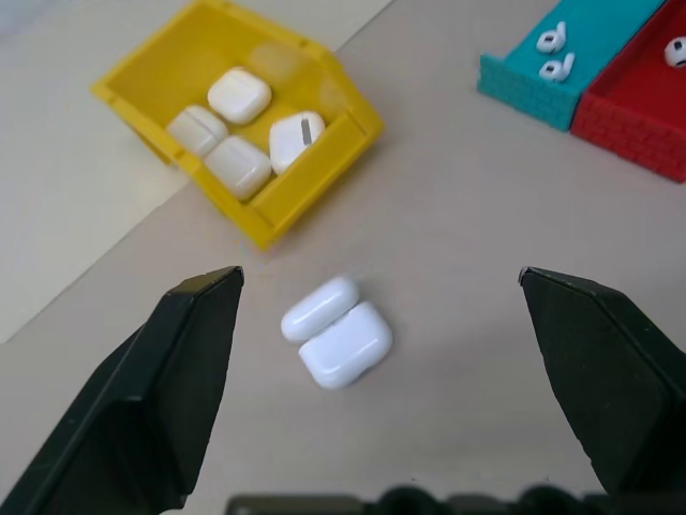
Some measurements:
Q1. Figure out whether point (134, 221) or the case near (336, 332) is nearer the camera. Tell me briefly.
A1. The case near (336, 332), by the look of it.

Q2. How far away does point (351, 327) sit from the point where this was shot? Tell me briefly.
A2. Somewhere near 223 millimeters.

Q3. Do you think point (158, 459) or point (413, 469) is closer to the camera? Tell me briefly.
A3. Point (158, 459), I think.

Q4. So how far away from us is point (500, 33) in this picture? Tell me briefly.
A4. The camera is 298 millimeters from point (500, 33).

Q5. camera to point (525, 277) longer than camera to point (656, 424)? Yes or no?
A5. yes

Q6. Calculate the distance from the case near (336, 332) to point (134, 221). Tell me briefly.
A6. It's about 191 millimeters.

